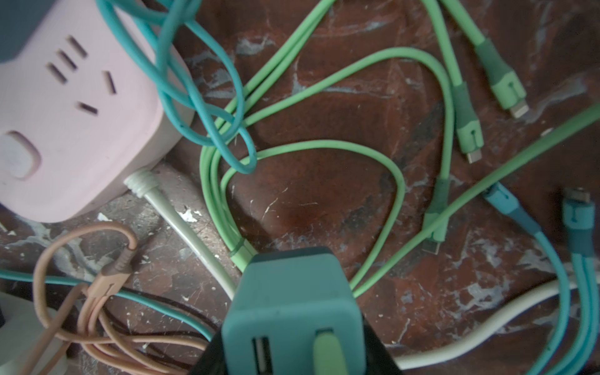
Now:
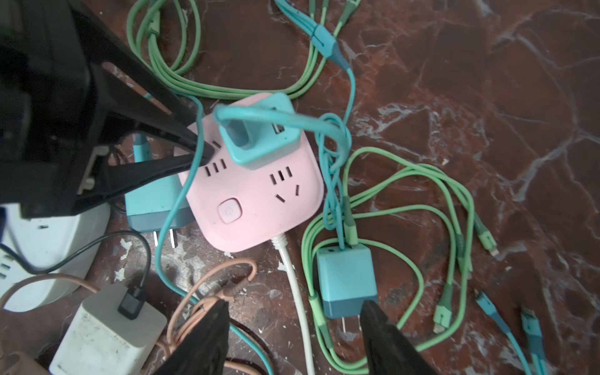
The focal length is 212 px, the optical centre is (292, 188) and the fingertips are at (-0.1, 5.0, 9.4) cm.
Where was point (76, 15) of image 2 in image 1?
out of view
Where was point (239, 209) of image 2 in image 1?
[30, 149]
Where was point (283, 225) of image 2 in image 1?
[114, 158]
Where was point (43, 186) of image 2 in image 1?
out of view
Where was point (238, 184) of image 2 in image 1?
[6, 101]
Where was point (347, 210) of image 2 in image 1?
[237, 105]
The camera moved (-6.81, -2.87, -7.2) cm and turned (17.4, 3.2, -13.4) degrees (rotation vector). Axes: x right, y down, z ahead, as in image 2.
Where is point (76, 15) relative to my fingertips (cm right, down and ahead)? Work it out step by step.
Same point in image 1: out of view, so can't triangulate
Depth by eye ~ 9.5 cm
Right of the camera ~ -9.7 cm
Down from the camera ~ -7.3 cm
From the fingertips = (right, down, depth) - fingertips = (-9.7, -7.3, 9.5) - (-0.1, 5.0, 9.4) = (-9.6, -12.3, 0.1) cm
Would the fingertips close on that exact spot? no
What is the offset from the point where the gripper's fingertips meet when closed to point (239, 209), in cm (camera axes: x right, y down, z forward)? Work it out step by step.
Same point in image 1: (30, 149)
Lens distortion: small
Corrected for the turn = (30, 149) rotated by (-17.4, -3.2, 13.4) degrees = (23, 151)
Parallax in x = 23 - 239 = -216 px
Pixels from centre = 23 - 292 = -269 px
Depth = (focal length * move right - pixels from centre * move ahead) / parallax = (212 * (-6.81) - (-269) * (-7.2)) / (-216) = (-1443.72 - 1936.8) / (-216) = -3380.52 / (-216) = 15.7 cm
Right of the camera = (x - centre x) * depth / focal length = (239 - 292) * 15.7 / 212 = -3.9 cm
Down from the camera = (y - centre y) * depth / focal length = (209 - 188) * 15.7 / 212 = 1.6 cm
From the fingertips = (right, down, depth) - fingertips = (-3.9, 1.6, 15.7) - (-0.1, 5.0, 9.4) = (-3.8, -3.4, 6.3) cm
Would the fingertips close on that exact spot? no
